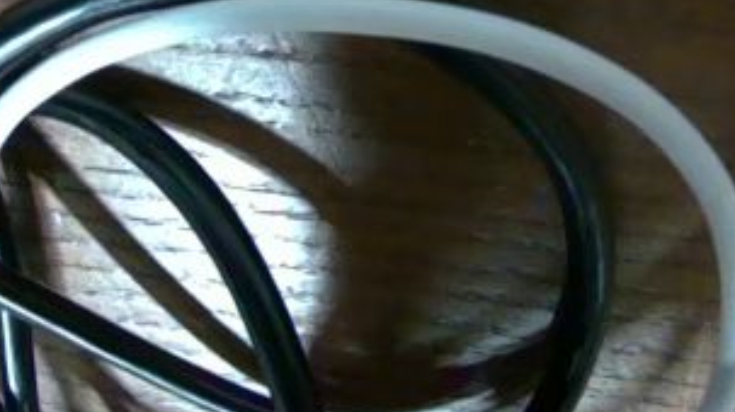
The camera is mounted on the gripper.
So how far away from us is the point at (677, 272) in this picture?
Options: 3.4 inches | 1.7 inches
3.4 inches
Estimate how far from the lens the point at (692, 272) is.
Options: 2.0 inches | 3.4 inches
3.4 inches
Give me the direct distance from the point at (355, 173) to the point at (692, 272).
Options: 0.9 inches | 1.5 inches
1.5 inches
